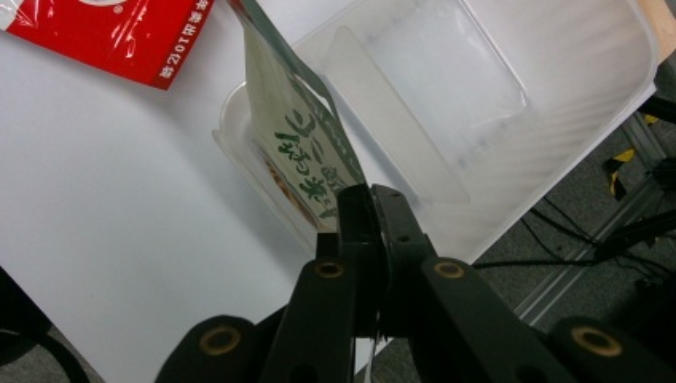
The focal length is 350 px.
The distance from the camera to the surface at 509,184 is 23.1 centimetres.
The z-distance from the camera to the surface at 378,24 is 25.9 centimetres.
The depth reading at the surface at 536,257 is 102.2 centimetres.
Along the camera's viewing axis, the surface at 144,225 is 21.9 centimetres out.
